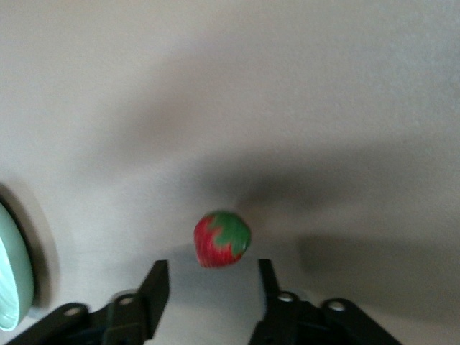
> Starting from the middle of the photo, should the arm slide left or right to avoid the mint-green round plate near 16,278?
Right
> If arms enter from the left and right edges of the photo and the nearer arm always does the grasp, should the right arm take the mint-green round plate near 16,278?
No
